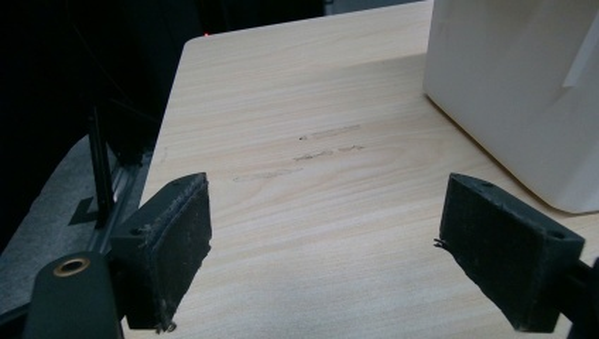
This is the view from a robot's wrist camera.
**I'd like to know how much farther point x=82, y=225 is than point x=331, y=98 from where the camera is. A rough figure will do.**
0.76 meters

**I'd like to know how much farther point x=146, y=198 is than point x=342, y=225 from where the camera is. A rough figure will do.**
0.04 meters

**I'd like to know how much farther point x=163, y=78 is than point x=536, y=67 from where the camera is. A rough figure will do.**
1.01 meters

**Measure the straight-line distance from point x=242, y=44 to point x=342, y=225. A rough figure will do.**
0.34 meters

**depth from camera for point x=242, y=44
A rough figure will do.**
0.44 meters

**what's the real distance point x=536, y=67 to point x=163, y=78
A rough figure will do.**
1.25 meters

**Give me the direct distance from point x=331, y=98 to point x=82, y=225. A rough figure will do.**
1.13 meters

